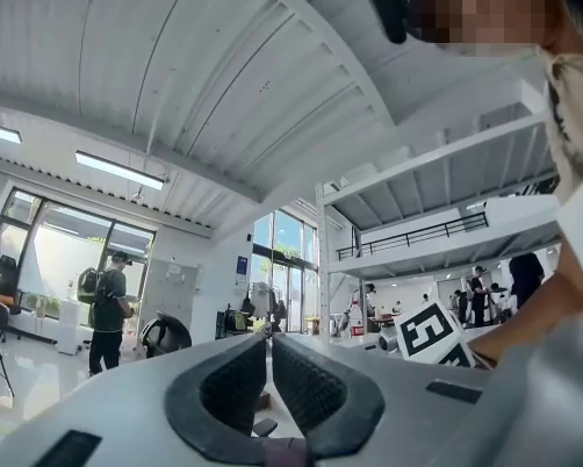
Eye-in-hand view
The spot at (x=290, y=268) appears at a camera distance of 5.9 m.
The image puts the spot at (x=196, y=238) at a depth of 3.6 m.
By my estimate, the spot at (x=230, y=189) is 2.3 m from the camera.
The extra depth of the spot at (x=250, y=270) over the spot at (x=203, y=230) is 0.7 m.
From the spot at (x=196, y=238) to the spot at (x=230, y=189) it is 2.0 m.
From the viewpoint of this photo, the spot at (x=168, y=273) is 2.7 m away.
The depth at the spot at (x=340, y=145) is 1.9 m.
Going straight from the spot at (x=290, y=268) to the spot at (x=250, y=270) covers 1.8 m.
